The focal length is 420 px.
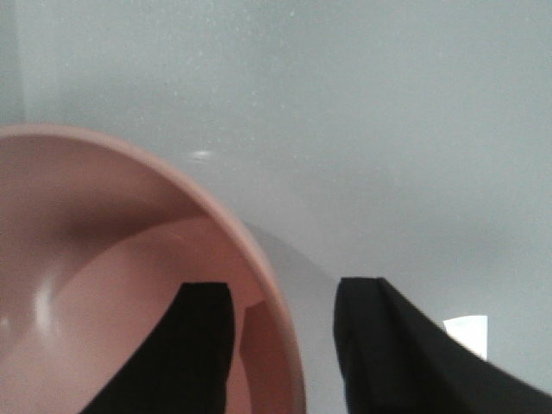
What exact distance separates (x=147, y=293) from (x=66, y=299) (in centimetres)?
3.1

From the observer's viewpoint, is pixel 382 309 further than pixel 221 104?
No

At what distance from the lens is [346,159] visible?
15.0 centimetres

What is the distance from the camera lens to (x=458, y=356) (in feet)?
0.247

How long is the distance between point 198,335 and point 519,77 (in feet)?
0.417

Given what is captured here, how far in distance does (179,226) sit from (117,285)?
0.110ft

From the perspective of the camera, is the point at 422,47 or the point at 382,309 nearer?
the point at 382,309

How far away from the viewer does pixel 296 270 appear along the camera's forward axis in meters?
0.155

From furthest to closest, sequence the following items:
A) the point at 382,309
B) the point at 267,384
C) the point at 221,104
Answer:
the point at 221,104, the point at 267,384, the point at 382,309

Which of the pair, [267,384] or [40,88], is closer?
[267,384]

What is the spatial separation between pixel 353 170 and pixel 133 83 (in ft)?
0.293

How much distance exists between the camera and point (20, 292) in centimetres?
15.3

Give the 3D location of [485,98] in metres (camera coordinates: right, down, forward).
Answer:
(0.070, -0.032, 0.141)

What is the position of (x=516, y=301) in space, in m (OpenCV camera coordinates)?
(0.081, 0.035, 0.142)

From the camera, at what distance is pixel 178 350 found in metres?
0.083

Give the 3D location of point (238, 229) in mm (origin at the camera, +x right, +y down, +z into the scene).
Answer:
(-13, 12, 152)

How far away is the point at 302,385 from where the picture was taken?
13.1cm

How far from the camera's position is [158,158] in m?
0.160

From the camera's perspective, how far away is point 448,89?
0.143m

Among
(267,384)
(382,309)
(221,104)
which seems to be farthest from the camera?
(221,104)

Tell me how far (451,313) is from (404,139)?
2.43 inches

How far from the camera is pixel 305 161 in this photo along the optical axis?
15.2cm
